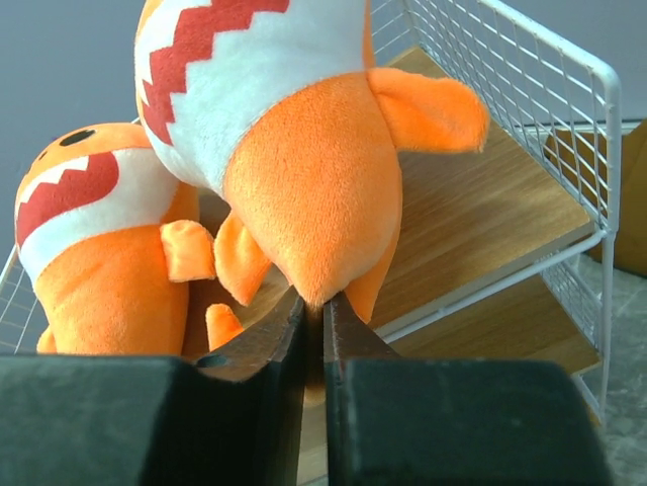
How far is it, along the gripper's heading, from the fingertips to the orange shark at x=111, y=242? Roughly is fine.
4 centimetres
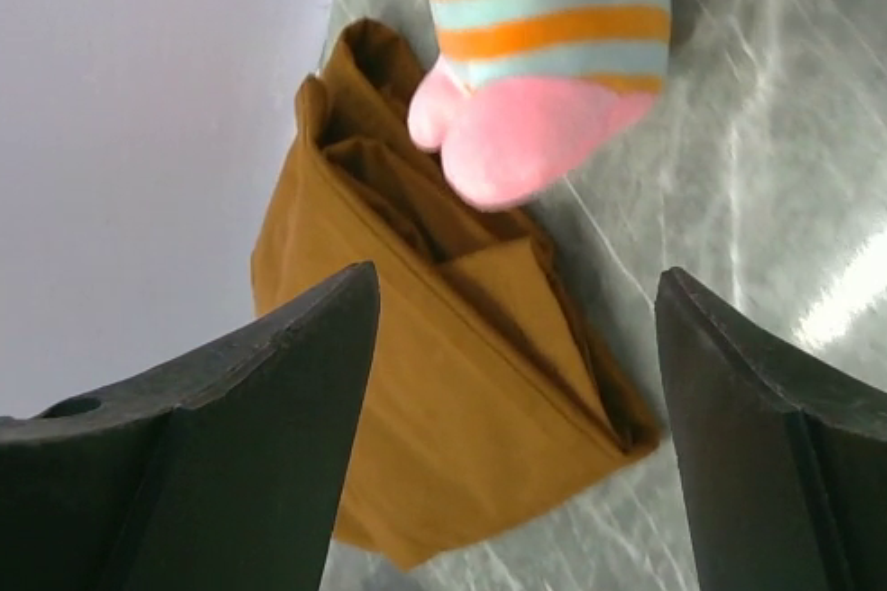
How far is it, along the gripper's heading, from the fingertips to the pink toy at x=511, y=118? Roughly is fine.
5 centimetres
